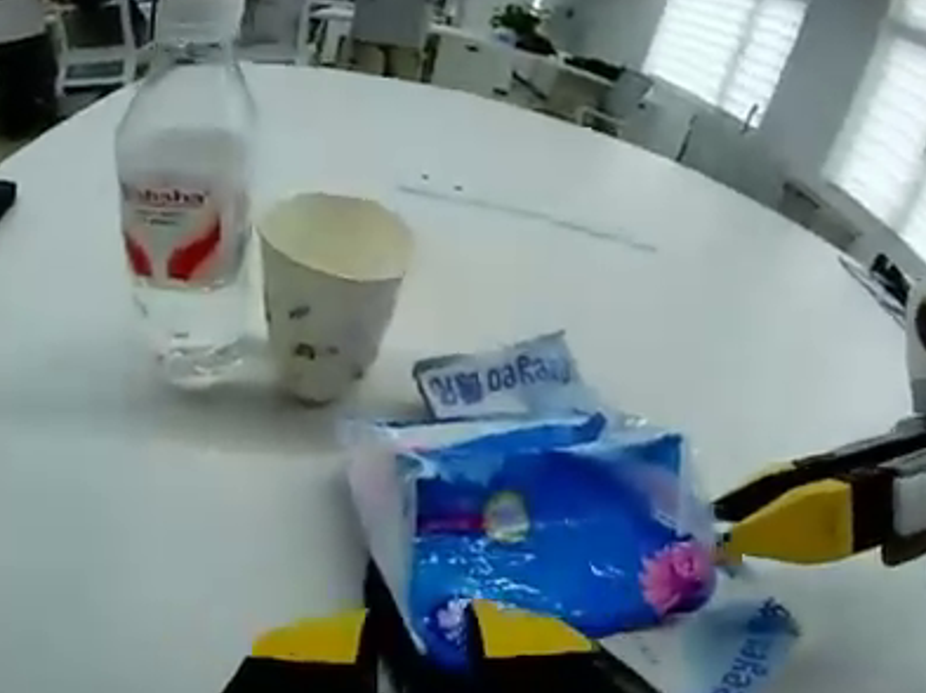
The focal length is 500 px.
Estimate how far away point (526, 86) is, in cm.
289.8
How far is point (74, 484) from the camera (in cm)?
17.5
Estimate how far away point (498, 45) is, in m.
2.59
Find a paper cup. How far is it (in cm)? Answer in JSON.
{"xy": [326, 293], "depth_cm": 18.3}
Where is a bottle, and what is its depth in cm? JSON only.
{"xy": [187, 213], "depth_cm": 15.9}
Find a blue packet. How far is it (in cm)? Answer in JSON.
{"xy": [545, 533], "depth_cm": 17.0}
